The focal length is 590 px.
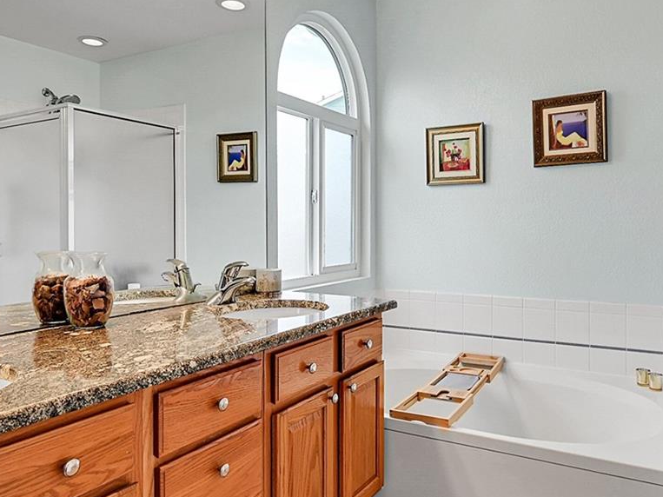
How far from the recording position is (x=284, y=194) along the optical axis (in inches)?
113

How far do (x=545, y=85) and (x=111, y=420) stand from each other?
2574 mm

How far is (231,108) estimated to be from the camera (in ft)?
7.38

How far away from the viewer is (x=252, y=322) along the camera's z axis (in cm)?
171

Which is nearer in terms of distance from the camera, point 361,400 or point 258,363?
point 258,363

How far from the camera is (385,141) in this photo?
337 centimetres

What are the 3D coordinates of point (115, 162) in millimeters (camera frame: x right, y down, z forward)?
(-668, -270, 1815)

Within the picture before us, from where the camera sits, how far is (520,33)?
115 inches

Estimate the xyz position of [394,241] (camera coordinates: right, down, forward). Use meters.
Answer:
(0.37, -0.04, 3.36)

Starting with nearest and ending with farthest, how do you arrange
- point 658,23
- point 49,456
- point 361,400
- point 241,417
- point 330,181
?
point 49,456 → point 241,417 → point 361,400 → point 658,23 → point 330,181

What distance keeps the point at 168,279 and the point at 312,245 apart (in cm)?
114

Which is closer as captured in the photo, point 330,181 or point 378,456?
point 378,456

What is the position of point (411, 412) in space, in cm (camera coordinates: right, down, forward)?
(31, 63, 226)

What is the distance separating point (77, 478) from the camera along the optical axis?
1.02m

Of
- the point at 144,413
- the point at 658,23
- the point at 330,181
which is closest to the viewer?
the point at 144,413

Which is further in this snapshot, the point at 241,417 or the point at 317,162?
the point at 317,162

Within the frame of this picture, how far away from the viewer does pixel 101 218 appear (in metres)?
1.77

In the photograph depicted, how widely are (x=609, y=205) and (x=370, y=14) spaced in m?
1.67

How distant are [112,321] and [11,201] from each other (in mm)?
438

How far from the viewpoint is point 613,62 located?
2.70 meters

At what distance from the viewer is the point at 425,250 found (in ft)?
10.7

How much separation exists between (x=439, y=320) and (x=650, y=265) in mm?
1076

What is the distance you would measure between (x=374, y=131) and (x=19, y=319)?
2303mm
